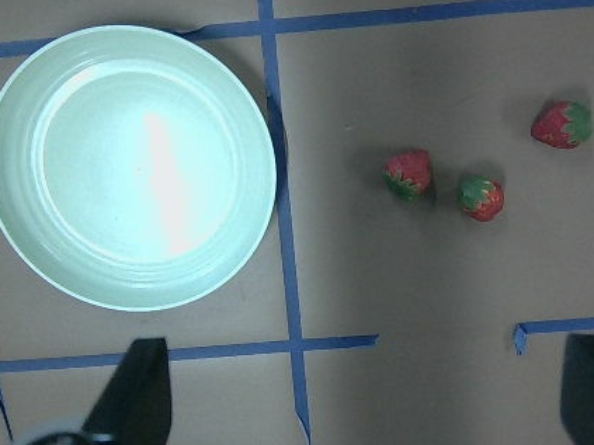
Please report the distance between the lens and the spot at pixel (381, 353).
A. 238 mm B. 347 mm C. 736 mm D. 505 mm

D

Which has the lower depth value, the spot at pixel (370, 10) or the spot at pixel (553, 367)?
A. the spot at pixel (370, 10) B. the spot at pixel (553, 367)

A

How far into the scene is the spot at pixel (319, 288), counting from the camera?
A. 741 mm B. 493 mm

B

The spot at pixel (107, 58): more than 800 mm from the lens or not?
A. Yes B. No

B

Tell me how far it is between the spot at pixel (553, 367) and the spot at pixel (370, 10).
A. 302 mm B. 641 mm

A

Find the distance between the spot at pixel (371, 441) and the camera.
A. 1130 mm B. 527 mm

B

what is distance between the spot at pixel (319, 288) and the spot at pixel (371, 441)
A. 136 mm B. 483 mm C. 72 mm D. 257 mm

A

